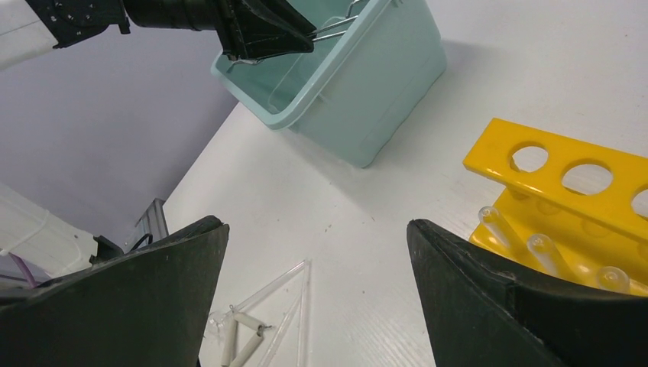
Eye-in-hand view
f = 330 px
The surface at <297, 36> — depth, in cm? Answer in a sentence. The distance between the lens and the surface at <297, 36> is 37.9 cm.
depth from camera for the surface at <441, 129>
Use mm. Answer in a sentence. The range from the camera to the surface at <441, 129> is 358 mm.
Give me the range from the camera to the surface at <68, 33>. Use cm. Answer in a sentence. The estimated depth of the surface at <68, 33> from the camera is 33.2 cm.
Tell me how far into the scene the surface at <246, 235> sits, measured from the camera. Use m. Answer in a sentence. From where the picture was taken, the surface at <246, 235> is about 0.503 m away.
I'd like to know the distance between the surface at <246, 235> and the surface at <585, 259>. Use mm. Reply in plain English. Straight-line distance, the surface at <246, 235> to the surface at <585, 259>: 408 mm.
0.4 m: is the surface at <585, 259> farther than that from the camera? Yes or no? No
